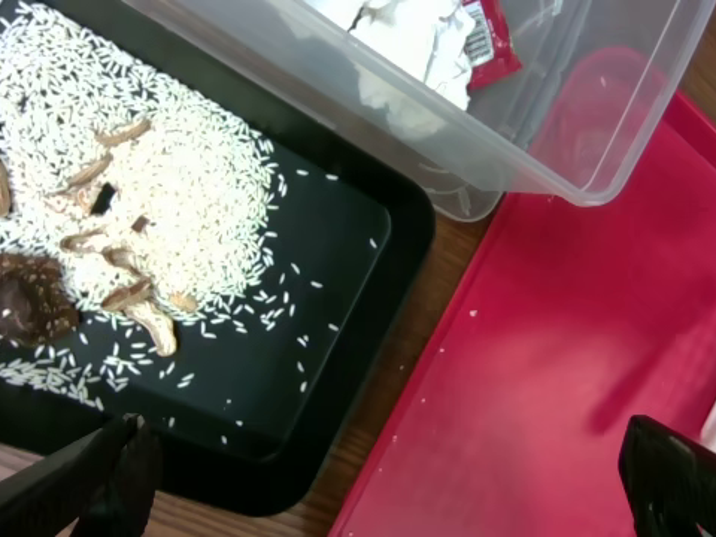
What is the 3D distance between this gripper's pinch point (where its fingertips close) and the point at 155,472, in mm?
47

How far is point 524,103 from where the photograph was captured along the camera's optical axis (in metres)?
0.299

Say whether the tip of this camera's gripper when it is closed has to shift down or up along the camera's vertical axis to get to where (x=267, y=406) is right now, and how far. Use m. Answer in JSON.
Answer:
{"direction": "down", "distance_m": 0.044}

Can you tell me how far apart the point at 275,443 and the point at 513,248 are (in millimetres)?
191

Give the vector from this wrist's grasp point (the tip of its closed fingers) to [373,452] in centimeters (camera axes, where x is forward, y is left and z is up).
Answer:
(20.2, -0.4, -7.9)

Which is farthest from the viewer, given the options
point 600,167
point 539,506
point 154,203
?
point 539,506

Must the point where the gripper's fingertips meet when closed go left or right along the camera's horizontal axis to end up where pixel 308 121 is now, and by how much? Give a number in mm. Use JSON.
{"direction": "left", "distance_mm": 30}

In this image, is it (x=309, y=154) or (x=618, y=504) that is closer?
(x=309, y=154)

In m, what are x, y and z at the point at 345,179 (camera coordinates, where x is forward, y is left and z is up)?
(0.275, 0.007, 0.050)

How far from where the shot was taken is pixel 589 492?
348mm

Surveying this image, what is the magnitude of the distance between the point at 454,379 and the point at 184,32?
24.8 cm

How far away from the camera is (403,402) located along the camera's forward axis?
0.985 feet

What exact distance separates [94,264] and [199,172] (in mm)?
67

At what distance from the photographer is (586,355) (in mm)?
336

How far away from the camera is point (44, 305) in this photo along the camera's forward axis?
0.751 ft

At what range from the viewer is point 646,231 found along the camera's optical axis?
0.342 metres

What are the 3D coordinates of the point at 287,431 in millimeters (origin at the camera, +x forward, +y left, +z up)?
(282, 40, -94)

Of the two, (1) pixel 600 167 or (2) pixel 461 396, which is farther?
(2) pixel 461 396

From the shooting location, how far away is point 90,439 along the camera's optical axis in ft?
0.271

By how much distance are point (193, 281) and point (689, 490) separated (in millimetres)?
234

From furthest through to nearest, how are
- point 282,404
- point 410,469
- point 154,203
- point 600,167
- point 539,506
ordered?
point 539,506, point 410,469, point 282,404, point 154,203, point 600,167

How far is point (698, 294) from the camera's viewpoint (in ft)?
1.189

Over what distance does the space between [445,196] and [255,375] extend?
0.500 feet

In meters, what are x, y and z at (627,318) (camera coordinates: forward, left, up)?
(0.344, -0.199, -0.037)

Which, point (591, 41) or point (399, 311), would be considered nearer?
point (399, 311)

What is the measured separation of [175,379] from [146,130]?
5.05 inches

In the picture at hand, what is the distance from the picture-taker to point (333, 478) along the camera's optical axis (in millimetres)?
294
